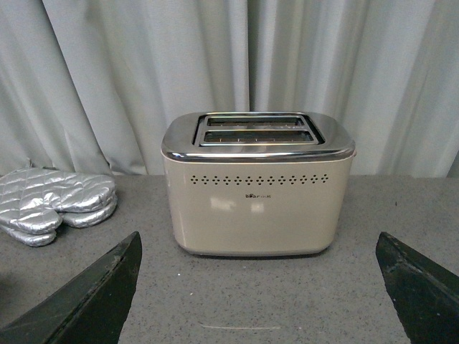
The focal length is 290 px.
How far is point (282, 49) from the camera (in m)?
0.547
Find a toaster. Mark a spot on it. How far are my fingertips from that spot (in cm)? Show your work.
Where the fingertips would meet: at (252, 239), depth ≈ 10.0 cm
Toaster: at (258, 186), depth ≈ 35.3 cm
Ahead = object depth − fingertip depth = 35.3 − 10.0 = 25.3 cm
Right of the fingertips ≈ 2.7 cm
Down from the fingertips ≈ -0.9 cm
Straight-line distance = √(ahead² + right² + down²) = √(25.3² + 2.7² + (-0.9)²) = 25.5 cm
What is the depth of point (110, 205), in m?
0.519
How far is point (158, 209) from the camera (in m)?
0.541
